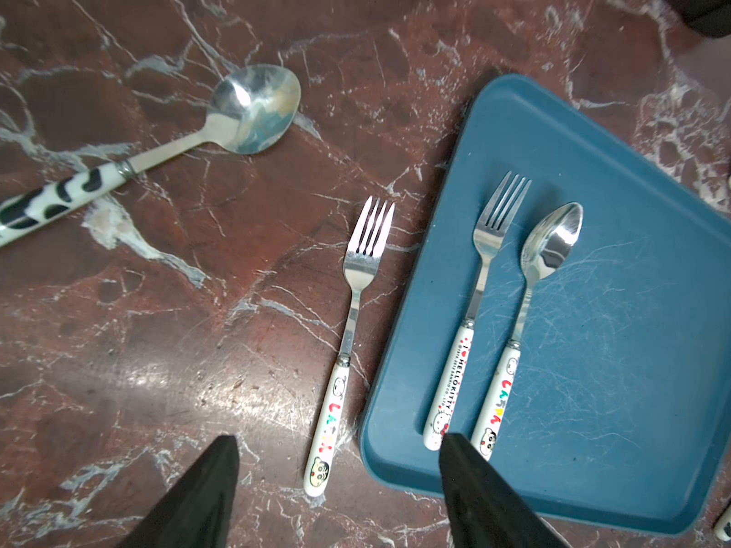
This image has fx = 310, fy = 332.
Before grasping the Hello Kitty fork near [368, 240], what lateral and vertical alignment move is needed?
Correction is 0.7 in to the right and 0.7 in up.
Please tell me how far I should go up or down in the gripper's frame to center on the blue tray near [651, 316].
For the arm to point straight at the blue tray near [651, 316], its up/down shift in the gripper's frame is 2.4 in down.
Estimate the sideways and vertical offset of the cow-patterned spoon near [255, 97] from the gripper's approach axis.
In the gripper frame, pointing the fingers straight at the cow-patterned spoon near [255, 97] calls for a shift of 1.6 in to the left and 3.6 in up.
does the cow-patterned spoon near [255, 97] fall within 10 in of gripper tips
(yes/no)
Yes
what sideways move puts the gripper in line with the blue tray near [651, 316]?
It's 10.5 in to the right.
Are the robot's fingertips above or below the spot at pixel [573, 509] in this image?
The robot's fingertips appear above the spot at pixel [573, 509] in the image.
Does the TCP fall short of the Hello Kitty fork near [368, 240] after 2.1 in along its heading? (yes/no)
Yes
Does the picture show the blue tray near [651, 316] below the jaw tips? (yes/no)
No.
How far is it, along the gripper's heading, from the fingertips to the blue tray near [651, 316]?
Something like 6.1 in.
